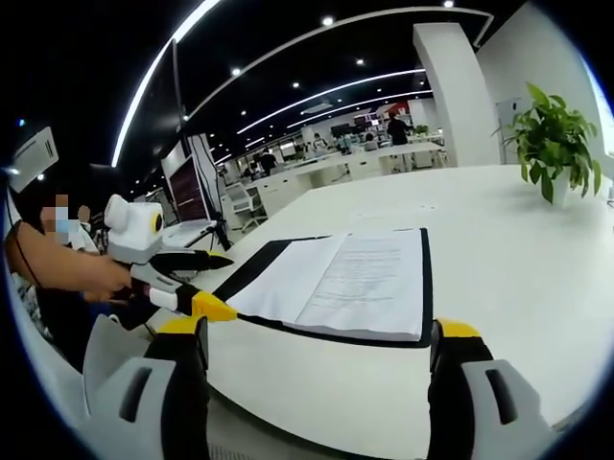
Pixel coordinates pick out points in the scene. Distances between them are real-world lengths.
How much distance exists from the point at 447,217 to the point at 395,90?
6641 mm

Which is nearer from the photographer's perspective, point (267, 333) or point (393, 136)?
point (267, 333)

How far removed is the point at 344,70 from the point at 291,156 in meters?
3.070

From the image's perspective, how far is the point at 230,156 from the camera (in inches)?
218.00

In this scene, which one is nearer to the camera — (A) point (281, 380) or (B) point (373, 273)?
(A) point (281, 380)

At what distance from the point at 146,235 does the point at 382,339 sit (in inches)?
12.23

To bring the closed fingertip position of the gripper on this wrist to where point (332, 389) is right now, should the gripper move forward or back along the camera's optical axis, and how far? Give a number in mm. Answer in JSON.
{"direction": "forward", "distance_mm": 58}

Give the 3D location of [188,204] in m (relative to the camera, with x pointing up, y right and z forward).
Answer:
(0.119, -0.489, 0.667)

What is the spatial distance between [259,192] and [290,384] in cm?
308.4

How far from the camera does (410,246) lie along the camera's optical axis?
379mm

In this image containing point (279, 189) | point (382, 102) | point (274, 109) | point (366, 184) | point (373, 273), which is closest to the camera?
point (373, 273)

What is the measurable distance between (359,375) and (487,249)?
1.079 feet

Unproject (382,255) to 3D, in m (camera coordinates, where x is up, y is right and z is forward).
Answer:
(-0.040, 0.132, 0.383)

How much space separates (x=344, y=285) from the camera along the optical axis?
0.339m

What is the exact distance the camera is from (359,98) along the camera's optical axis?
5.283m

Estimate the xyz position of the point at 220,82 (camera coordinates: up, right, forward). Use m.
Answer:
(2.605, -1.622, 2.438)

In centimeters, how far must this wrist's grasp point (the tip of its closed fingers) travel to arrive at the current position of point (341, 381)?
13.0

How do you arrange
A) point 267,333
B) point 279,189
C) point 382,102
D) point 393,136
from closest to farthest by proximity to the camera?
point 267,333
point 279,189
point 393,136
point 382,102

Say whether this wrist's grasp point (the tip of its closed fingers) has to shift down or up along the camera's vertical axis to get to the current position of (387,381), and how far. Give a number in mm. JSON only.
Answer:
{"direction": "down", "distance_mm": 101}

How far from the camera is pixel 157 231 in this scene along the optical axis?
0.193 metres

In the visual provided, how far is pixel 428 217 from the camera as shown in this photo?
1.592ft

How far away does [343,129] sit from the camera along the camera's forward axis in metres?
5.276

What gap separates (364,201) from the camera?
2.509 feet

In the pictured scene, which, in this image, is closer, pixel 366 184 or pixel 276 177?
pixel 366 184

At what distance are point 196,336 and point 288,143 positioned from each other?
6.495 metres

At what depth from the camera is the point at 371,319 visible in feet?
0.817

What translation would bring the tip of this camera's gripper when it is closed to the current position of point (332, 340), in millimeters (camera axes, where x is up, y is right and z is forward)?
(-84, 20, 128)
